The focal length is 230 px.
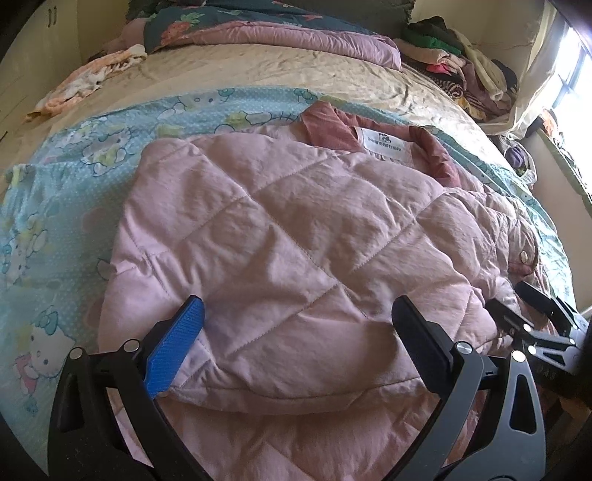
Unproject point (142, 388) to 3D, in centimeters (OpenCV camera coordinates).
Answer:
(-4.4, 4.3, 4.4)

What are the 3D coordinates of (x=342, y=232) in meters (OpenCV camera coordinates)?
(0.025, -0.004, 0.122)

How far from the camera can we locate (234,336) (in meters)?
0.092

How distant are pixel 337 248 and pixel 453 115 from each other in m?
0.834

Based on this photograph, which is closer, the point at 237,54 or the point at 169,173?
the point at 169,173

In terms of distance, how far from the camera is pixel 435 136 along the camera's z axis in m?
0.372

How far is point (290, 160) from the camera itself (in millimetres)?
147

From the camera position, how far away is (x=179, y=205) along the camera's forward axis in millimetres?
122

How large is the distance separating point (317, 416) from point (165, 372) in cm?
8.9

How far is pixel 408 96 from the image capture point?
0.540 meters

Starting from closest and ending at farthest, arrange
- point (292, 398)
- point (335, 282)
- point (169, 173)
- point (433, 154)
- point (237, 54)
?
point (292, 398) → point (335, 282) → point (169, 173) → point (433, 154) → point (237, 54)

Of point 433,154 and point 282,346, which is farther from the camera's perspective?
point 433,154

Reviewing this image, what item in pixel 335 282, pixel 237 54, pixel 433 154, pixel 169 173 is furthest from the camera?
pixel 237 54

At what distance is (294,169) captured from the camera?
0.142 metres

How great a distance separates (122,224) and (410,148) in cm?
34.6

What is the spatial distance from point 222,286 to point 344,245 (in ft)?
0.214

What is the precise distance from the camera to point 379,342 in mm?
92

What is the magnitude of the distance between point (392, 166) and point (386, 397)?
0.522 ft

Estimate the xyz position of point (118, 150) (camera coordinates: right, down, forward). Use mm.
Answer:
(-237, -119, 219)

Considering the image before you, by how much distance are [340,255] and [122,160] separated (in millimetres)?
280

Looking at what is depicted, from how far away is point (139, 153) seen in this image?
0.221 metres

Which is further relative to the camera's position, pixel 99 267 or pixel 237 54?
pixel 237 54

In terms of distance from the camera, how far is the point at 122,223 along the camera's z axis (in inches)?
4.43
